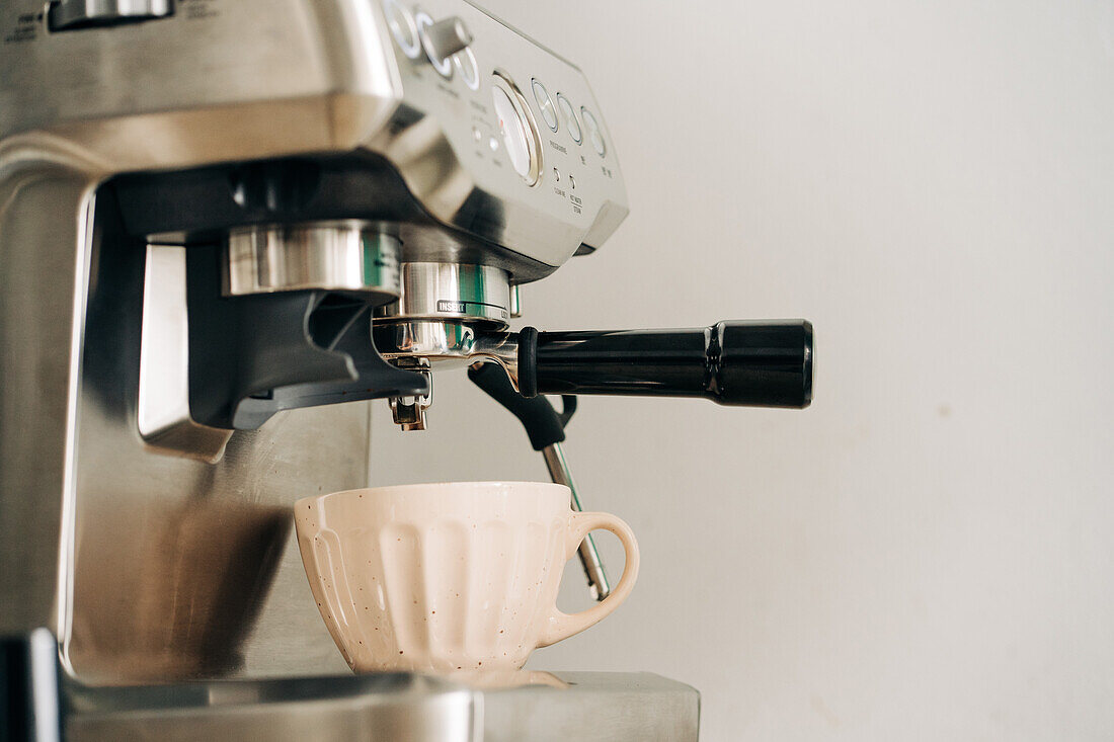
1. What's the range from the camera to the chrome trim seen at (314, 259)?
21.3 in.
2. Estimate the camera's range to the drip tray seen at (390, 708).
19.9 in.
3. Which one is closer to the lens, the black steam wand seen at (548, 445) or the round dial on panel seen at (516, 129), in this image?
The round dial on panel.
